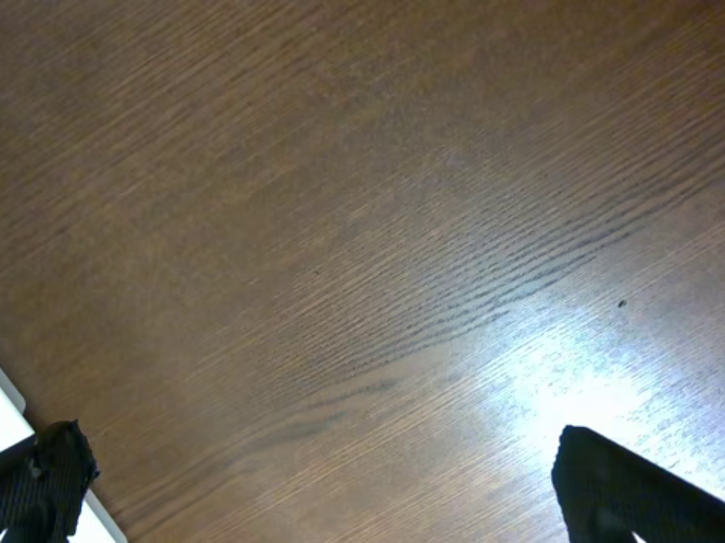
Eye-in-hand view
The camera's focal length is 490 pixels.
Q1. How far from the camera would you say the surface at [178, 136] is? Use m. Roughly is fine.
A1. 0.24

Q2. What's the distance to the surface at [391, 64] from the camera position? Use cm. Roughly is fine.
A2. 25

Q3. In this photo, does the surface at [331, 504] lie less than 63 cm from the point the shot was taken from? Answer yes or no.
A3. Yes

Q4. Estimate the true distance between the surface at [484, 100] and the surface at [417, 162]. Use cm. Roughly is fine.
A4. 5

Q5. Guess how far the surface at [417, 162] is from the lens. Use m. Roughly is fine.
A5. 0.26

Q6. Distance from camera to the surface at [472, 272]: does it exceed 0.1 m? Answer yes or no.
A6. Yes

